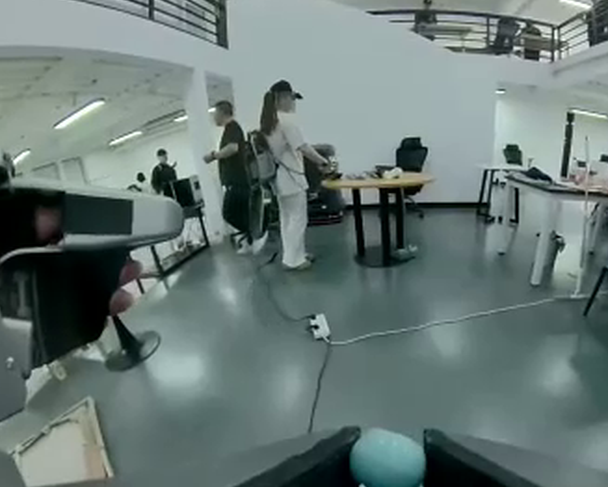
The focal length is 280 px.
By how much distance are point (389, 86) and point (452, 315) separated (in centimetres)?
348.6

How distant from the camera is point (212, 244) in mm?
3896

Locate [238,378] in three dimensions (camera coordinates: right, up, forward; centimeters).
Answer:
(-37.1, -68.3, 142.1)

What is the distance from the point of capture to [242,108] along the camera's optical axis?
4.176 metres

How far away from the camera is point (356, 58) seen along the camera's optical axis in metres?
3.697

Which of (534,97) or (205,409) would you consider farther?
(534,97)

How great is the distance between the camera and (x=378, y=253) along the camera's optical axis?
264.8cm

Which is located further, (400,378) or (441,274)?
(441,274)

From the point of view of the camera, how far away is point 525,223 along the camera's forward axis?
285.9 centimetres

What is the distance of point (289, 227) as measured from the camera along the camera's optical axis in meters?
2.498

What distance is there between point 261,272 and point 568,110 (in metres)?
7.136

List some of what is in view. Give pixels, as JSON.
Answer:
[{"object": "mop handle", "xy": [387, 463]}]

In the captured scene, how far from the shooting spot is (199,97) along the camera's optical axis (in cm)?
369.9

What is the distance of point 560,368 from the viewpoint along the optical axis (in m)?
0.886

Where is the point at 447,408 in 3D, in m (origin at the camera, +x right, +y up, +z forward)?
(0.561, -0.688, 0.931)

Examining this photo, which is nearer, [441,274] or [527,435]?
[527,435]

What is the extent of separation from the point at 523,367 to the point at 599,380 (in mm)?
411

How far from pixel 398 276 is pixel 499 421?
143.4cm
